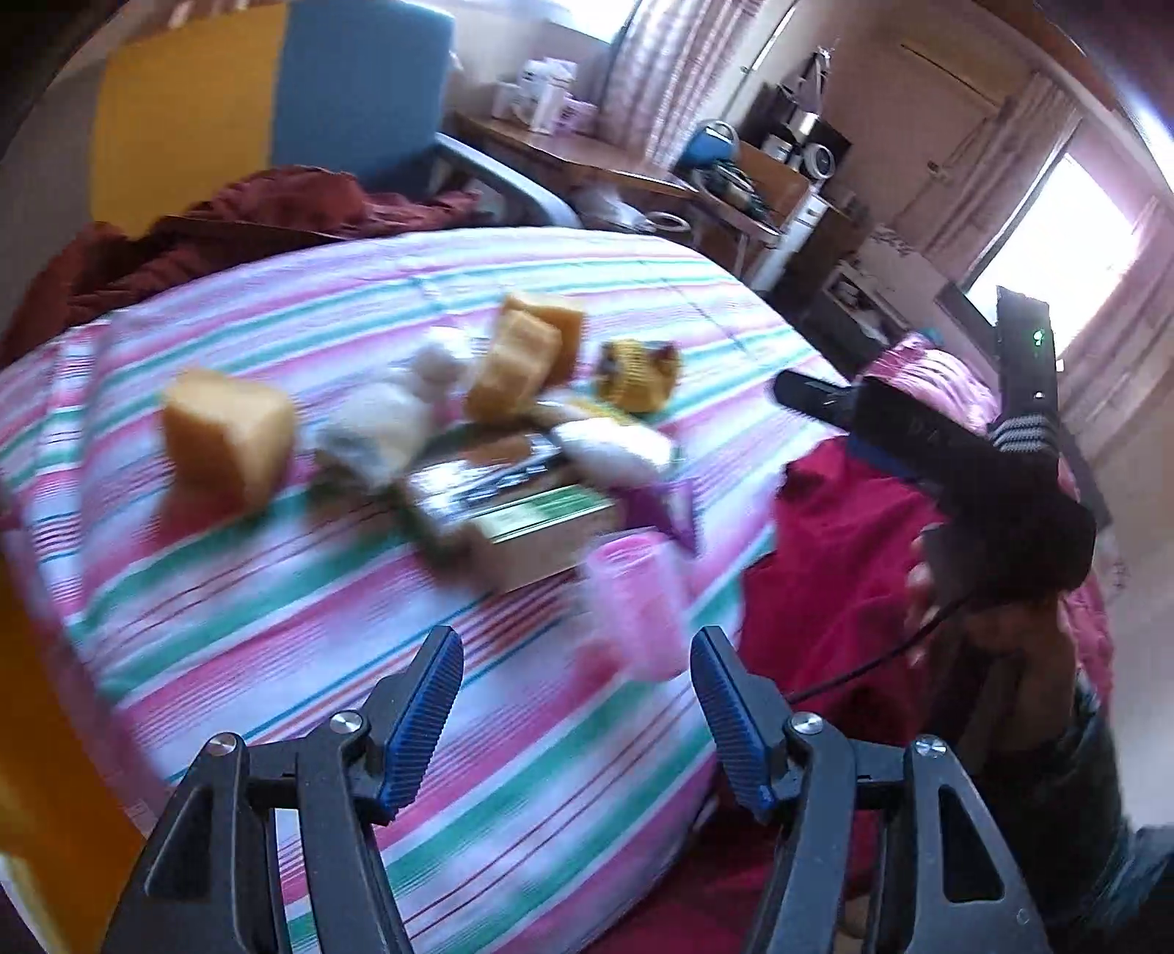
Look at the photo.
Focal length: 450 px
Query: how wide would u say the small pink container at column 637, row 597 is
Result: about 0.043 m
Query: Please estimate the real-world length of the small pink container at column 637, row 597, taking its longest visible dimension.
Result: about 0.067 m
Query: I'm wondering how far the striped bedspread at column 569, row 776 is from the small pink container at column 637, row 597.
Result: about 0.090 m
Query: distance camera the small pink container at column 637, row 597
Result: about 0.185 m
